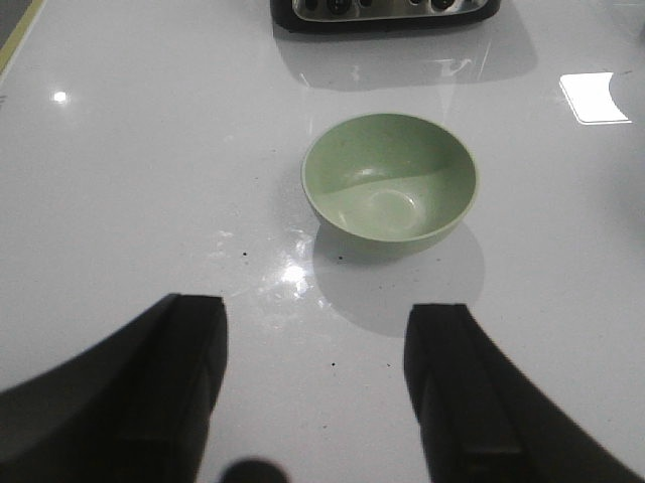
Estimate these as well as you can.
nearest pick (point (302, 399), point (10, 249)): point (302, 399)
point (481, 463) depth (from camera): 2.9 inches
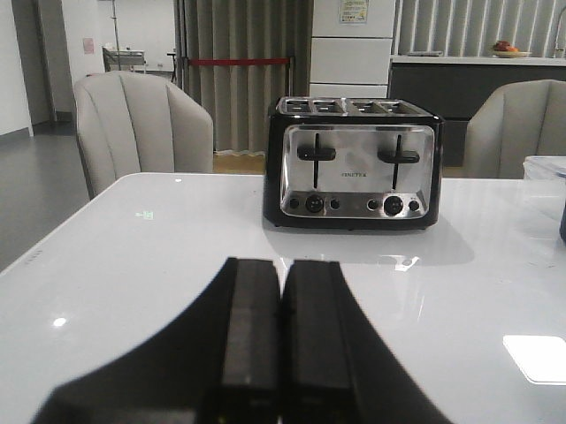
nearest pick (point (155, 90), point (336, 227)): point (336, 227)
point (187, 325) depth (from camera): 3.4 inches
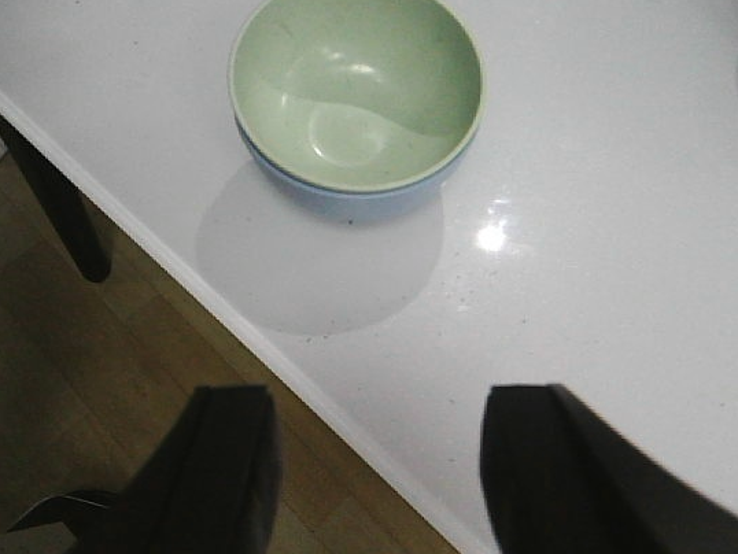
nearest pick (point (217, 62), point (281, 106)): point (281, 106)
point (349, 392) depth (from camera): 13.6 inches
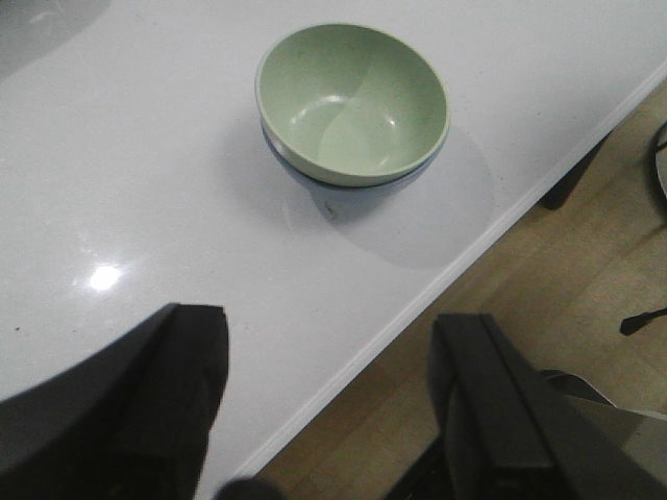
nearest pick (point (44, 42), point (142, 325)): point (142, 325)
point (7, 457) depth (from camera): 2.5 inches
